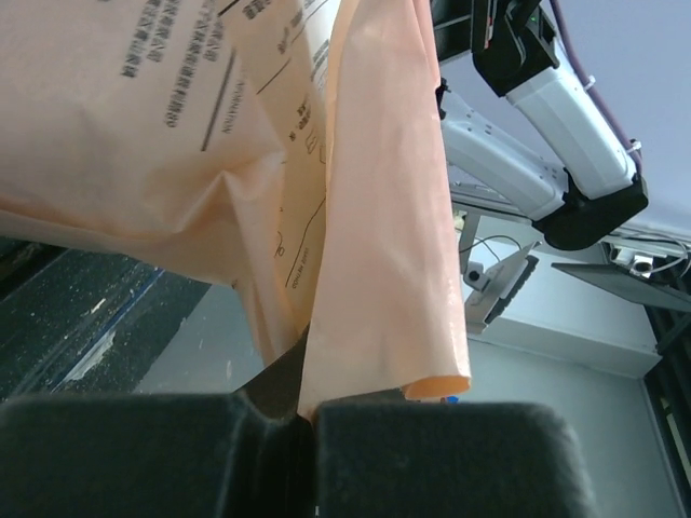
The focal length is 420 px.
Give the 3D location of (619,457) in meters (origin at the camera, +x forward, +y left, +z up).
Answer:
(2.638, -1.709, -1.218)

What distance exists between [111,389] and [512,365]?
313.1 cm

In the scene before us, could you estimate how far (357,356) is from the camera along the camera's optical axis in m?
0.08

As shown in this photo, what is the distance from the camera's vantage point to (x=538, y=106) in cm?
41.6

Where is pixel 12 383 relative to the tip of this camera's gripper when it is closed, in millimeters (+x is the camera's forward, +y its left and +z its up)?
(37, 143, -34)

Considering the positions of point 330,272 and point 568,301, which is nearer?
point 330,272

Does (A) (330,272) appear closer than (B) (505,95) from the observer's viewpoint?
Yes

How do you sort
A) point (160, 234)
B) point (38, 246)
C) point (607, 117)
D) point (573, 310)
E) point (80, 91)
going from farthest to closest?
point (573, 310) > point (607, 117) > point (38, 246) > point (160, 234) > point (80, 91)

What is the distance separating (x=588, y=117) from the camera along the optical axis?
0.42m

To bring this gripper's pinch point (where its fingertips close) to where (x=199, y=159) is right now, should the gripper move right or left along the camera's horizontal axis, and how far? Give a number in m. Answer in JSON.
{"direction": "left", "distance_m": 0.027}

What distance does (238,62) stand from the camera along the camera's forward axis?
93 millimetres

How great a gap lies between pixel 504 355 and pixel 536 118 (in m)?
2.93

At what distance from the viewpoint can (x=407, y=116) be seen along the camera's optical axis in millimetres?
92

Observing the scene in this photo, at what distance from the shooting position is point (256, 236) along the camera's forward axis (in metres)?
0.10

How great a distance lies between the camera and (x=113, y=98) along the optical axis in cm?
8.1

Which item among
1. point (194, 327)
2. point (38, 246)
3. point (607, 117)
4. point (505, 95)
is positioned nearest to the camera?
point (38, 246)

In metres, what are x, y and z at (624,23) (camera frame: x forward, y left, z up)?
(0.591, -0.390, 0.340)

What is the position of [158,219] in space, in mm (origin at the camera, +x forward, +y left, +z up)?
(99, 45, 10)

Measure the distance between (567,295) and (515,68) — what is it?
3118 millimetres

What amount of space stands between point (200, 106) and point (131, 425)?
7.5 centimetres

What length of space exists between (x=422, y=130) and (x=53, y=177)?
0.08 meters

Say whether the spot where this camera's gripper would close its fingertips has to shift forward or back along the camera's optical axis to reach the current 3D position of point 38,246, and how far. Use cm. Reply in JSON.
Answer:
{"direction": "forward", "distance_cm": 3.7}

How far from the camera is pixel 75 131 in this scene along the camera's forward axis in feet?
0.27

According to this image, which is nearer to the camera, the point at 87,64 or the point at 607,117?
the point at 87,64

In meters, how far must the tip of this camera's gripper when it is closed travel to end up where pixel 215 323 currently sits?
0.27

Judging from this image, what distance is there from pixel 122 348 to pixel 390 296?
0.773 ft

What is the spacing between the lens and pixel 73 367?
0.22 meters
